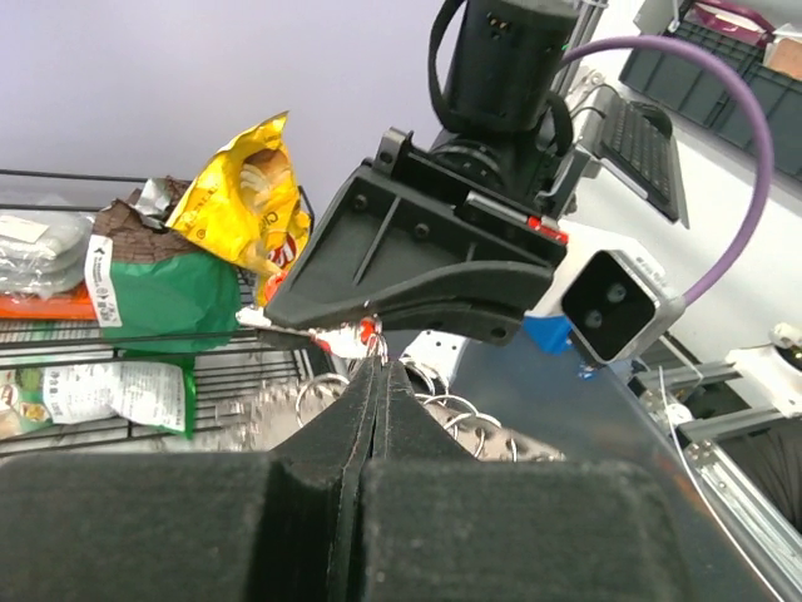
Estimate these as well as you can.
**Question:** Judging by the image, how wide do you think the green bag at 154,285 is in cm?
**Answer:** 16 cm

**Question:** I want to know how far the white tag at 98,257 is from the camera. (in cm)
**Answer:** 42 cm

